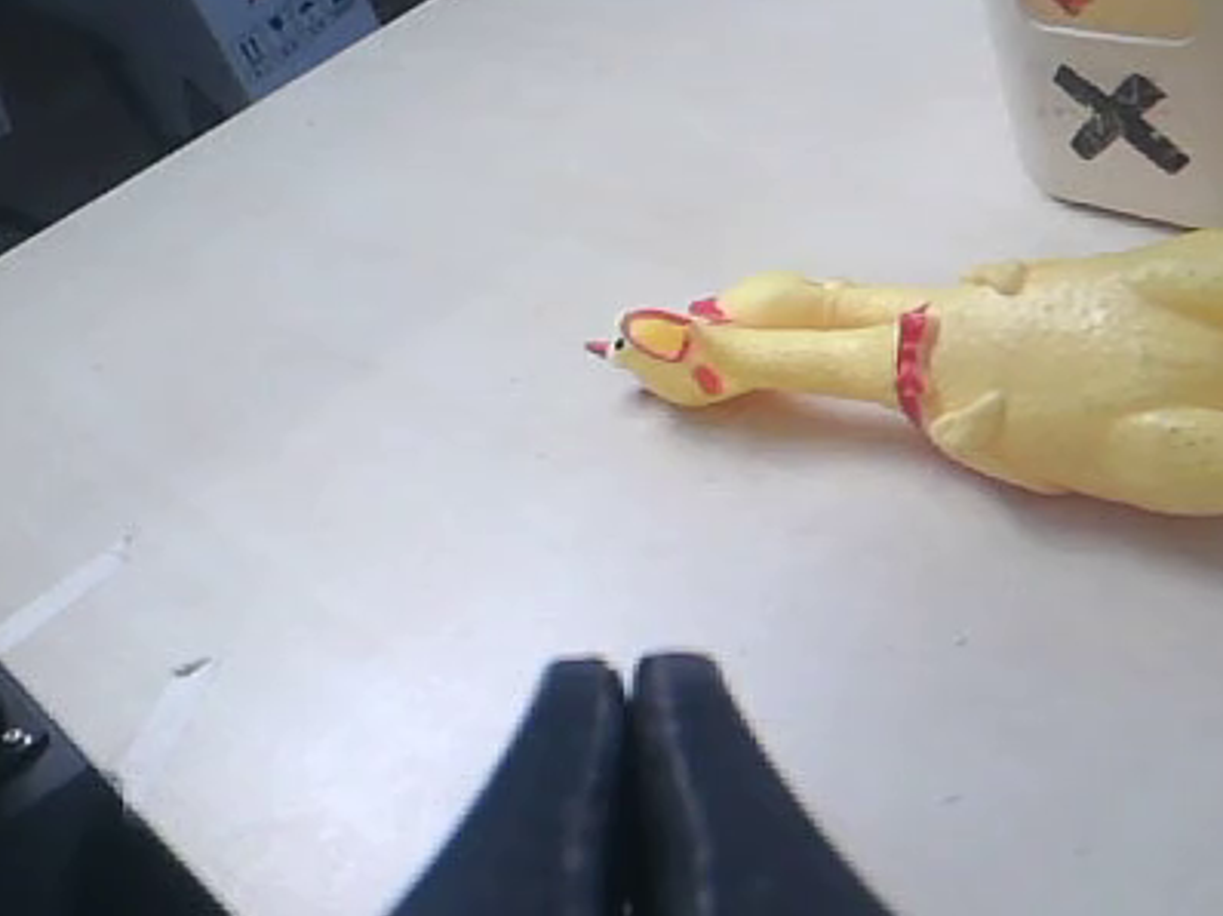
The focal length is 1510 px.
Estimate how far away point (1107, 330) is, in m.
0.485
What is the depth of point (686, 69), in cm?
92.1
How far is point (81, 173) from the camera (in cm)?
204.7
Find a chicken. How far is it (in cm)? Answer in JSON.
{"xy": [1135, 376], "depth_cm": 47.5}
